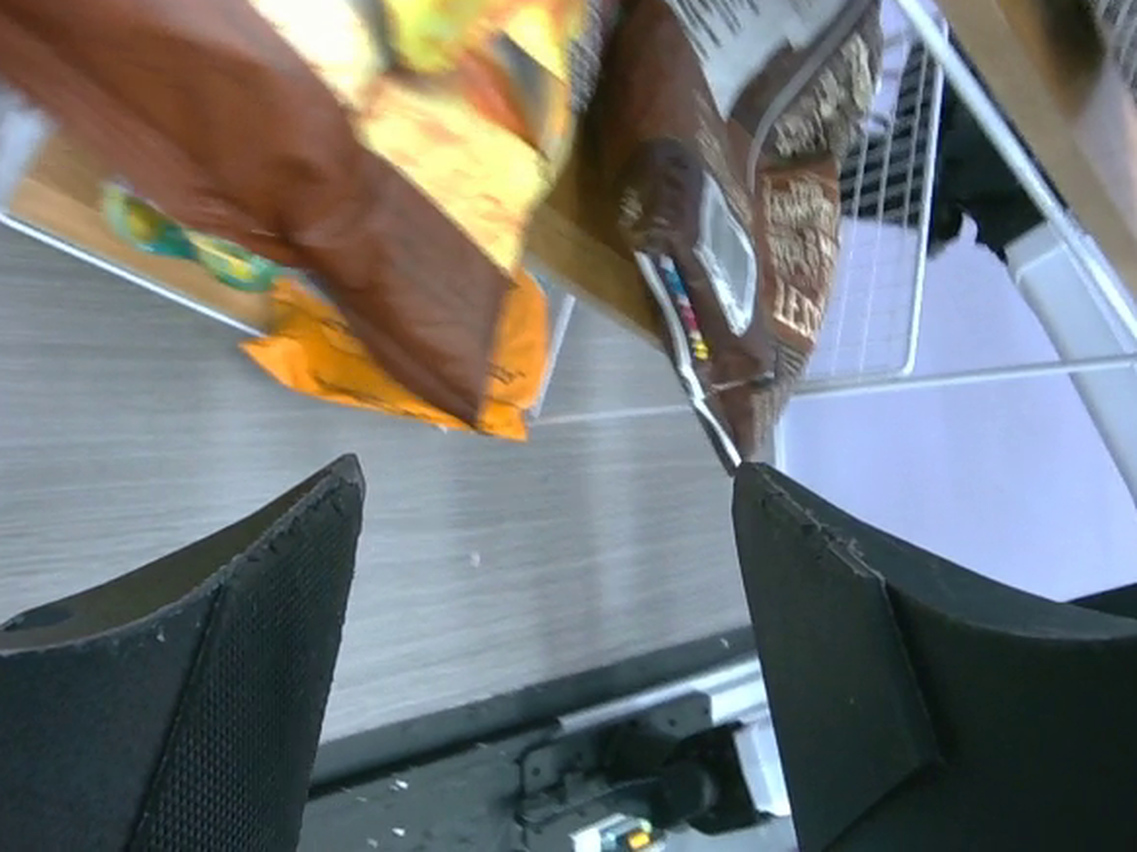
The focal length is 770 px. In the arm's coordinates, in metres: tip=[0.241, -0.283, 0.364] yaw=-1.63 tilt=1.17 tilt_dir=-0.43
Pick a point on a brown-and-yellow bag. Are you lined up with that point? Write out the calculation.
Brown-and-yellow bag: at (396, 112)
Going straight down, the gripper lands at: (145, 500)
Error right in the picture ≈ -0.023 m (as if seen from straight overhead; perspective puts the point's pixel right of the landing spot)
Error up in the picture ≈ 0.081 m
Picture right, in the arm's axes = (cos(yaw), sin(yaw)) = (cos(-1.63), sin(-1.63)) = (-0.059, -0.998)
Picture up, in the arm's axes = (-sin(yaw), cos(yaw)) = (0.998, -0.059)
Move = error right × picture right + error up × picture up = -0.023 × (-0.059, -0.998) + 0.081 × (0.998, -0.059) = (0.082, 0.018) m
New position = tip + move = (0.241, -0.283) + (0.082, 0.018) = (0.323, -0.265) m
Distance to move = √(0.082² + 0.018²) = 0.084 m
Lined up (within 0.02 m)? 0.084 ≥ 0.02, so no
